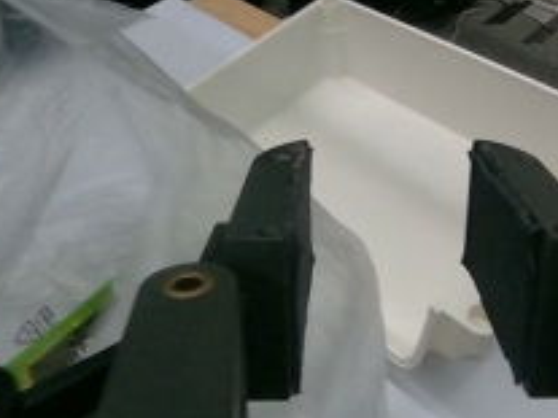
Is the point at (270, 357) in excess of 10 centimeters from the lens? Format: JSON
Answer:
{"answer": false}
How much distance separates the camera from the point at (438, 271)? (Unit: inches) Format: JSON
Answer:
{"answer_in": 16.2}
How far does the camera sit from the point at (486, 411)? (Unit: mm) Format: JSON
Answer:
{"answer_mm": 345}
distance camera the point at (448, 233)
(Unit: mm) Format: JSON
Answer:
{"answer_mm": 430}
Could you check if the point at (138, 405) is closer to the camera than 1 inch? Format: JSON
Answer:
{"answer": false}
